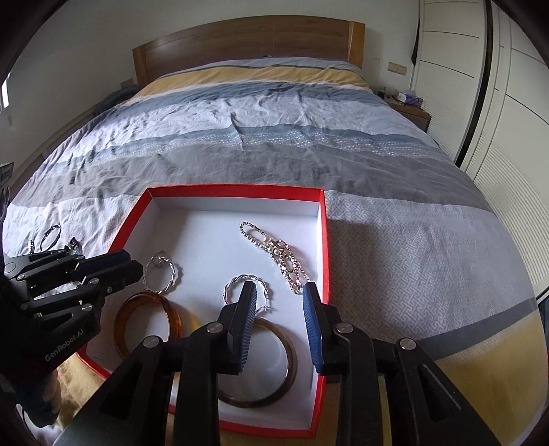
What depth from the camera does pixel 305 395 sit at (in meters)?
0.12

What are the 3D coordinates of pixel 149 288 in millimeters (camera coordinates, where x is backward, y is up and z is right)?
(-176, -53, -129)

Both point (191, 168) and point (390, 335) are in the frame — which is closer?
point (390, 335)

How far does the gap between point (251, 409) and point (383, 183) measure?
31.2 centimetres

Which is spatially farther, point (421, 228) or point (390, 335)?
point (421, 228)

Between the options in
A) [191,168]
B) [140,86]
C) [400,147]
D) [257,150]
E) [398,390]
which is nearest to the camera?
[398,390]

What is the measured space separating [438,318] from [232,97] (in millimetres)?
831

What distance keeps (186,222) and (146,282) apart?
8.2 centimetres

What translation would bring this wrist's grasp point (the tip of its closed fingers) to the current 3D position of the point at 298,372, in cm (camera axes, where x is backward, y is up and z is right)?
(-0.3, -6.5, 1.3)

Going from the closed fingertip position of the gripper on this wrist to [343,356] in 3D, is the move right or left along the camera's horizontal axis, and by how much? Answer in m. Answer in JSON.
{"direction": "right", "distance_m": 0.021}

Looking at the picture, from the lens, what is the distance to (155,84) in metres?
0.97

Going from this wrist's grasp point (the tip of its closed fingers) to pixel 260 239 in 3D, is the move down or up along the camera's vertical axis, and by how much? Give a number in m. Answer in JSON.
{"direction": "up", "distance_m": 0.030}

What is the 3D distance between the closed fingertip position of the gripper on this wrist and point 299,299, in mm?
49

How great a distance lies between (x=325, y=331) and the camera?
0.243ft

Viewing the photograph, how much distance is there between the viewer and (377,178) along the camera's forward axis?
0.932ft

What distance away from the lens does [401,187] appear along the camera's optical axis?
272 millimetres

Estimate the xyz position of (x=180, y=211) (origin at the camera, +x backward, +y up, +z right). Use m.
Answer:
(-0.234, 0.026, -0.118)

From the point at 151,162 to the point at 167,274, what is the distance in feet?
0.91

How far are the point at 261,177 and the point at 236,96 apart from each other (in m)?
0.59

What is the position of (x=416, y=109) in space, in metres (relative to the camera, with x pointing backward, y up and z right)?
(-1.086, 0.893, 0.986)

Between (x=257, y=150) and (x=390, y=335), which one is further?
(x=257, y=150)

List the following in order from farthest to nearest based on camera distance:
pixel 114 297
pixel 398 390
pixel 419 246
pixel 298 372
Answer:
pixel 419 246 → pixel 114 297 → pixel 298 372 → pixel 398 390

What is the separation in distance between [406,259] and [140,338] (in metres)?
0.27

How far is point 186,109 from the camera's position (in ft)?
1.95

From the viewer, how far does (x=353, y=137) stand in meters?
0.40

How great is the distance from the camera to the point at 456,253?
0.627 ft

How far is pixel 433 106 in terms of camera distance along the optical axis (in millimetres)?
1006
